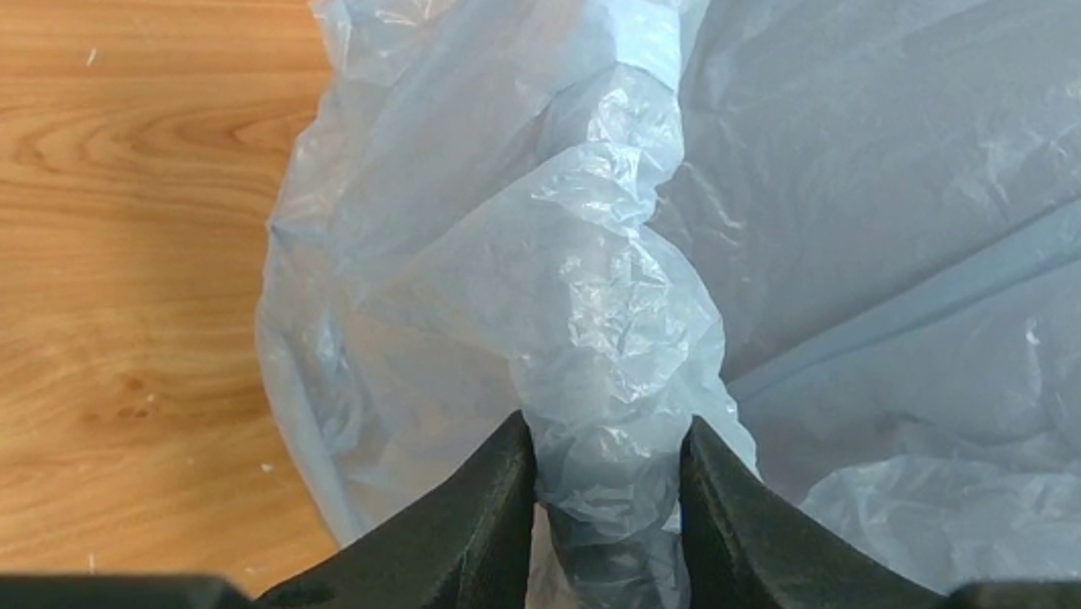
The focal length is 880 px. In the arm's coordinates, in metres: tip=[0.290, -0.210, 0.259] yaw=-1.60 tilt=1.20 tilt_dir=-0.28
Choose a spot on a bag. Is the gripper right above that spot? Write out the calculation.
Bag: at (613, 430)
Spot straight below the gripper: (281, 486)
Error right in the picture ≈ -0.012 m, ignoring height (the point only appears right of the landing spot because of the viewpoint)
Error up in the picture ≈ -0.004 m
Picture right, in the arm's axes = (cos(yaw), sin(yaw)) = (cos(-1.60), sin(-1.60)) = (-0.029, -1.000)
Picture up, in the arm's axes = (-sin(yaw), cos(yaw)) = (1.000, -0.029)
Move = error right · picture right + error up · picture up = -0.012 · (-0.029, -1.000) + (-0.004) · (1.000, -0.029) = (-0.004, 0.012) m
Target = tip + move = (0.290, -0.210) + (-0.004, 0.012) = (0.286, -0.198) m
Length of the move = √((-0.004)² + 0.012²) = 0.013 m
Lined up (within 0.02 m)? 0.013 < 0.02, so yes
